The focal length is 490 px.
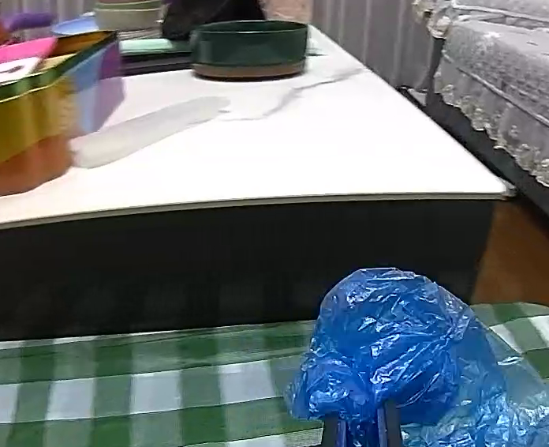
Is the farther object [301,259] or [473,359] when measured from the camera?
[301,259]

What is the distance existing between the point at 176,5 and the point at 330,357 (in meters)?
0.673

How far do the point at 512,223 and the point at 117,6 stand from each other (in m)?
0.980

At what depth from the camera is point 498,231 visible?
41.48 inches

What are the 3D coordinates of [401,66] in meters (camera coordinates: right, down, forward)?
(0.555, -0.737, 2.115)

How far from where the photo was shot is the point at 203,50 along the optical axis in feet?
1.777

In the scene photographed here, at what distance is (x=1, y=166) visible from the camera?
289 mm

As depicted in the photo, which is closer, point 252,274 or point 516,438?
point 516,438

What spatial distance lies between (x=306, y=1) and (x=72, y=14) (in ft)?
4.968

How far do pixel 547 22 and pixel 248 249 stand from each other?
68.55 inches

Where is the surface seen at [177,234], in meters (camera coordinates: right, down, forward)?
(-0.058, 0.005, 0.286)

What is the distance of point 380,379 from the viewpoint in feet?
0.362

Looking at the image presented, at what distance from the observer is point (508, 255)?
96.5 cm

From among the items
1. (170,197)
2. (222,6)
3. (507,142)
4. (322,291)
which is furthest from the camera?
(507,142)

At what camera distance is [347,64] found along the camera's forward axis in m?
0.643

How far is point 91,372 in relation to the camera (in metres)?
0.295

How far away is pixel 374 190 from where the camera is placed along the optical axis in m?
0.287

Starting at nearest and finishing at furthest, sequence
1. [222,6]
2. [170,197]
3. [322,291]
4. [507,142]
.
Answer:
1. [170,197]
2. [322,291]
3. [222,6]
4. [507,142]

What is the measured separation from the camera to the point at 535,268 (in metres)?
0.915

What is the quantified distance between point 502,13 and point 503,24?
4.2cm

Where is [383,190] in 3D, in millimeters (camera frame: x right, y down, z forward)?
(65, -20, 287)

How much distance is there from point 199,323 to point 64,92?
0.621 feet
